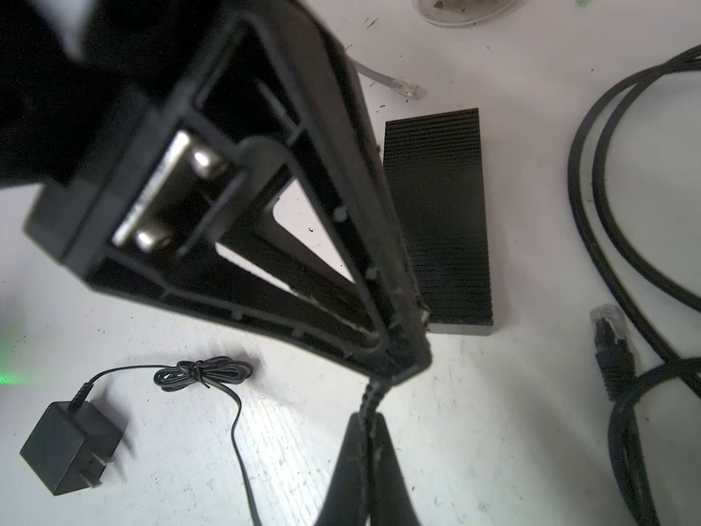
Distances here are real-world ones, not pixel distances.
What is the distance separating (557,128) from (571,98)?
0.090ft

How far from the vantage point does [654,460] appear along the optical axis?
130mm

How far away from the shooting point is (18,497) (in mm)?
237

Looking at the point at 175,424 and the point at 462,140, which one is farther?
the point at 175,424

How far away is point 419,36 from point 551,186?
193 millimetres

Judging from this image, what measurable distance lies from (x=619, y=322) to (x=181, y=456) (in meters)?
0.281

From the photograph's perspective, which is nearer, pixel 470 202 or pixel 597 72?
pixel 470 202

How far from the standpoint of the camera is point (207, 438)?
206 millimetres

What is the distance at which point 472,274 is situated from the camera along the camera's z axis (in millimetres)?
160

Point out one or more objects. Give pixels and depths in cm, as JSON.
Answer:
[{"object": "black ribbed block", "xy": [437, 218], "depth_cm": 17.9}]

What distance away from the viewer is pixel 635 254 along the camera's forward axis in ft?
0.506

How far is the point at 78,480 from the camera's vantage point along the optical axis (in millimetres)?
207

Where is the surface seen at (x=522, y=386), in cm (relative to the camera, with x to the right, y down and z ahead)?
(9.5, 6.3, 15.7)

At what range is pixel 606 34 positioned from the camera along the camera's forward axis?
0.215 m

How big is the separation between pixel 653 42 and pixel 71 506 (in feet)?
1.707

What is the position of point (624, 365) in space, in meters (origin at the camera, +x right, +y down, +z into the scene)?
(0.134, 0.047, 0.136)

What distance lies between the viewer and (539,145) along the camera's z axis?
201mm

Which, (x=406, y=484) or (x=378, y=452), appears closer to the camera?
(x=378, y=452)
